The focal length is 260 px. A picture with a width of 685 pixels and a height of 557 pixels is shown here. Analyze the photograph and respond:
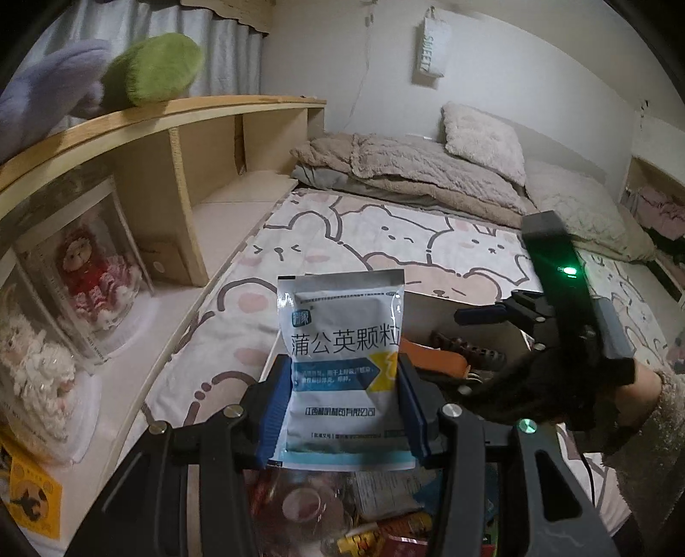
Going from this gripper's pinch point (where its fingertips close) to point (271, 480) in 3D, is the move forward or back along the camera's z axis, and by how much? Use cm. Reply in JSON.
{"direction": "forward", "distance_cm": 2.5}

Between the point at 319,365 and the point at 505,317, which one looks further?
the point at 505,317

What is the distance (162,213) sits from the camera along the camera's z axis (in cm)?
29.3

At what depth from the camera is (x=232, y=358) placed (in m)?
0.309

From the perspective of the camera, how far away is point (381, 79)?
0.896 meters

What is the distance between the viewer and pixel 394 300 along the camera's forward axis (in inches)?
5.05

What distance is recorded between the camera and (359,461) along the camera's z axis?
96 mm

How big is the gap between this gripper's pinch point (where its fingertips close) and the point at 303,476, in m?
0.105

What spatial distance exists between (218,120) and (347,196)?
50.8 cm

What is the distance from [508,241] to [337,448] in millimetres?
837

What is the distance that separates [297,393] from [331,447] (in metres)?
0.030

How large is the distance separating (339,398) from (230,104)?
1.485 ft

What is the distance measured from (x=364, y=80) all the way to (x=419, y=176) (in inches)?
24.66

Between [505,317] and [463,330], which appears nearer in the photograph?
[505,317]

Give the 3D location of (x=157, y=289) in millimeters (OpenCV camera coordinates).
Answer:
(-301, -7, 360)

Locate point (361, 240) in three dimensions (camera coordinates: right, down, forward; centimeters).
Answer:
(4.9, -12.2, 59.6)

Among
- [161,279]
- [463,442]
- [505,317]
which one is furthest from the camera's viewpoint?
[161,279]

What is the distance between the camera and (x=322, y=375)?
11.8cm

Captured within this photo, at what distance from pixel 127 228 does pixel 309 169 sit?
65.2cm

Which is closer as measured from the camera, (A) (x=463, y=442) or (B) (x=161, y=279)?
(A) (x=463, y=442)

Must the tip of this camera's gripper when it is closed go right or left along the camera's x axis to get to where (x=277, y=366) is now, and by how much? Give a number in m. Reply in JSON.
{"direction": "left", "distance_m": 0.026}

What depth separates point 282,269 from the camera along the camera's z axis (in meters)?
0.465

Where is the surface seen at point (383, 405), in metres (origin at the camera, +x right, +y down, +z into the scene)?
(0.019, 0.048, 0.105)

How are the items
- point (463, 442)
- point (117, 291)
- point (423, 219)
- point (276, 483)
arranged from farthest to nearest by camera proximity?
1. point (423, 219)
2. point (117, 291)
3. point (276, 483)
4. point (463, 442)

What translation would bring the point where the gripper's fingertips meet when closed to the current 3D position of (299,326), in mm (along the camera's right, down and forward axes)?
(-20, -18, 1)

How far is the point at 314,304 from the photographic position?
0.135 m

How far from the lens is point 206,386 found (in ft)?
0.900
